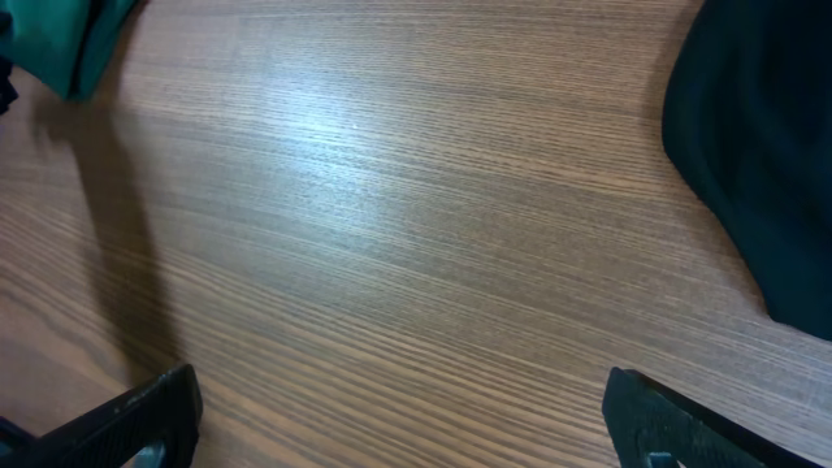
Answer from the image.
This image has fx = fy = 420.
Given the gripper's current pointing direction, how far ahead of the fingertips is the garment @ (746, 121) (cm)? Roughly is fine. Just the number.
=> 15
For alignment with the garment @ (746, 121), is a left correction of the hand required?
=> nope
